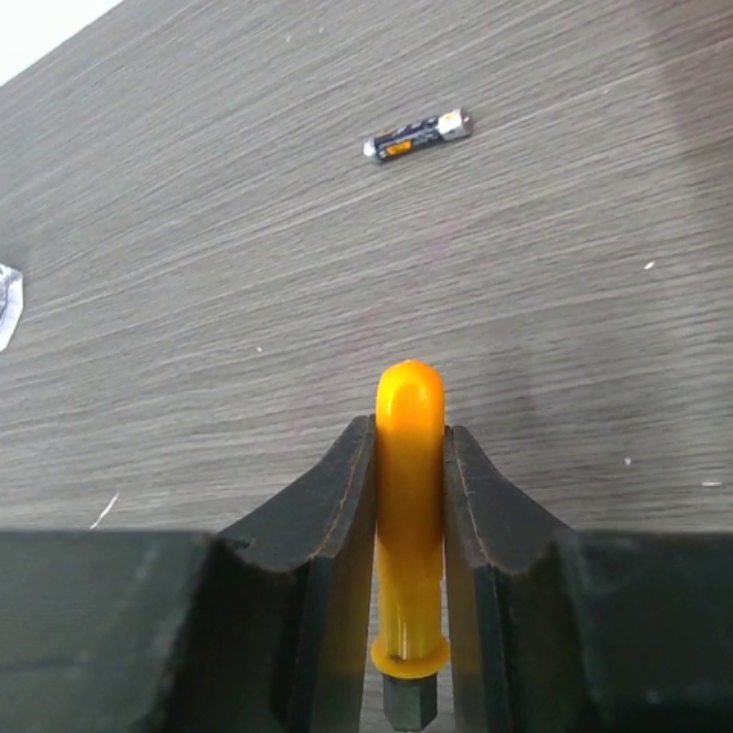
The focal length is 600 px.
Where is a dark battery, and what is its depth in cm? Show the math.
Position in the image: (454, 125)
Edges: (363, 152), (470, 120)
Apparent size = sqrt((470 - 363)^2 + (152 - 120)^2) = 112 px
True size ≈ 4.3 cm
Distance from the camera = focal length * true size / apparent size = 600 * 4.3 / 112 = 23.0 cm
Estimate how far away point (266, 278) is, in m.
0.256
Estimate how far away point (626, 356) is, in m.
0.173
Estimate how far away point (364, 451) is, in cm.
11.9
